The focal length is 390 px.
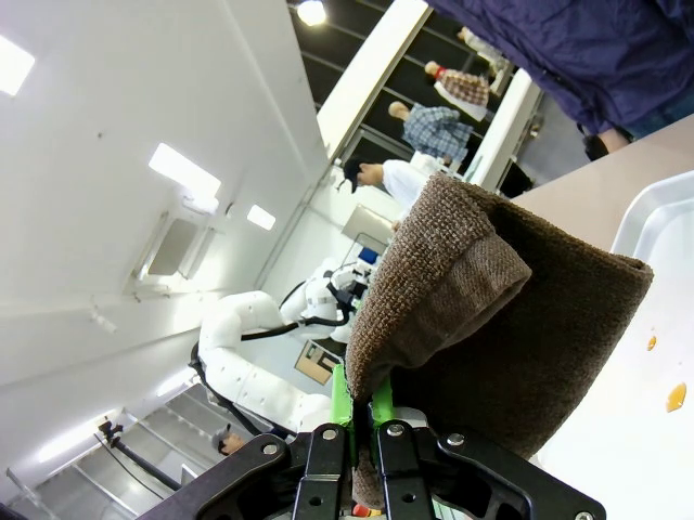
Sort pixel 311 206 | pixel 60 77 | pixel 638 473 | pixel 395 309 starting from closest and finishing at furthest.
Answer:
1. pixel 395 309
2. pixel 638 473
3. pixel 60 77
4. pixel 311 206

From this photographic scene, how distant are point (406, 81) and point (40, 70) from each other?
467.5cm

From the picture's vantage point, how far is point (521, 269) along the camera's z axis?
104 millimetres

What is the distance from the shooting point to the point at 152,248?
8.997ft

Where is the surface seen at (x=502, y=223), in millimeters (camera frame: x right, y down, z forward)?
(48, -14, 116)

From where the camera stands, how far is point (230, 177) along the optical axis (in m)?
3.423

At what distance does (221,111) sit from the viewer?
2.727 m

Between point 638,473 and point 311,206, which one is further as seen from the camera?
point 311,206

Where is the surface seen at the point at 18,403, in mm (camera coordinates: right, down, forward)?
(-2069, 853, 1782)

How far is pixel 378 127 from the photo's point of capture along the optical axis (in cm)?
537.6

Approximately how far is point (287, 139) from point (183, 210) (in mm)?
1688

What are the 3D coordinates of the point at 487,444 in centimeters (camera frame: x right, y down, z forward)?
(3.7, 4.6, 9.2)

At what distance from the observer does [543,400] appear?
128mm

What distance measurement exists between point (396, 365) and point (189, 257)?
11.689 ft

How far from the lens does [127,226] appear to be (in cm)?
235.3

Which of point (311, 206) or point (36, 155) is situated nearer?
point (36, 155)

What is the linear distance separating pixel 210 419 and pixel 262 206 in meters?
2.725

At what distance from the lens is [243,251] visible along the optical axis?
461.1 cm

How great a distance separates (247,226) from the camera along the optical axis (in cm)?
438.8

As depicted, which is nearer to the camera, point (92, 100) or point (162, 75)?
point (92, 100)

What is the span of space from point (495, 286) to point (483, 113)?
4259 mm

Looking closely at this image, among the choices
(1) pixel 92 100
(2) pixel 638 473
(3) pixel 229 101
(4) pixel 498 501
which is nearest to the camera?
(4) pixel 498 501

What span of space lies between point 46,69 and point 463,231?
1857 millimetres
